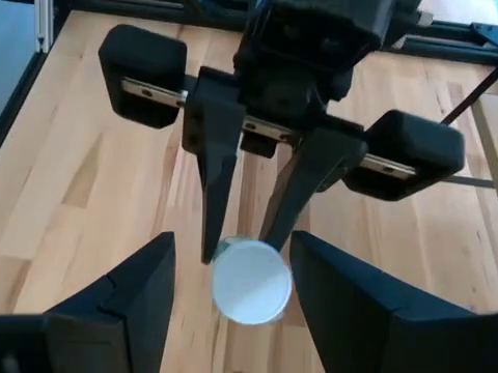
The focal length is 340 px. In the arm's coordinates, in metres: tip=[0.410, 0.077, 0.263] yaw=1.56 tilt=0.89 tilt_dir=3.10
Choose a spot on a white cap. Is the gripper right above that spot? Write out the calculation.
White cap: at (252, 278)
Spot straight below the gripper: (239, 244)
Error right in the picture ≈ 0.004 m
Error up in the picture ≈ -0.010 m
Picture right, in the arm's axes = (cos(yaw), sin(yaw)) = (cos(1.56), sin(1.56)) = (0.011, 1.000)
Picture up, in the arm's axes = (-sin(yaw), cos(yaw)) = (-1.000, 0.011)
Move = error right · picture right + error up · picture up = 0.004 · (0.011, 1.000) + (-0.010) · (-1.000, 0.011) = (0.010, 0.004) m
Goal = tip + move = (0.410, 0.077) + (0.010, 0.004) = (0.420, 0.081) m
Distance to move = √(0.010² + 0.004²) = 0.011 m
Lined up (within 0.02 m)? 0.011 < 0.02, so yes
